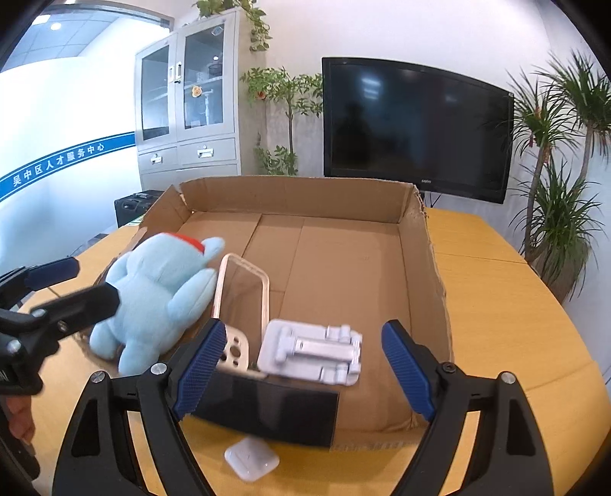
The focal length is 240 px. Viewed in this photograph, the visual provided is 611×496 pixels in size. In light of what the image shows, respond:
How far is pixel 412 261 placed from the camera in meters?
0.294

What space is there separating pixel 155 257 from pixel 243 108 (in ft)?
3.508

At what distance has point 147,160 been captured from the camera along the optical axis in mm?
1192

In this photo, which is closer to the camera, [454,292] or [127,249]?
[127,249]

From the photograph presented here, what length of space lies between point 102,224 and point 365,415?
1.652 metres

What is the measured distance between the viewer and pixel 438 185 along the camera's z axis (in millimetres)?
1023

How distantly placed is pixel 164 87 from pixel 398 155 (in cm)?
135.8

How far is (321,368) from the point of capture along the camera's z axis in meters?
0.217

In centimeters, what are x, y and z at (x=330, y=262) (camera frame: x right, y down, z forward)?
(4.4, 1.4, 33.9)

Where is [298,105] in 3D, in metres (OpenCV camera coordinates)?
(-0.008, -0.798, 1.093)

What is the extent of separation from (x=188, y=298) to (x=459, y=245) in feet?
2.083

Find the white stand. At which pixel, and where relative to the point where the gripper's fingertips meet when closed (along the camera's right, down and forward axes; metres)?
[311, 353], offset (0.009, 0.063, 0.091)

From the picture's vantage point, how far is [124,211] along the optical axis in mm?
1027

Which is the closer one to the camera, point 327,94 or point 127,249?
point 127,249

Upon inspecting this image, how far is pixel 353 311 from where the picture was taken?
282 millimetres

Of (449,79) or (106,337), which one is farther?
(449,79)

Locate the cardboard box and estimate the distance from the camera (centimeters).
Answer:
(432,275), 22.4 centimeters

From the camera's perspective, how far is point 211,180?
416 millimetres

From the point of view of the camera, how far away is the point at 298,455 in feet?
0.540
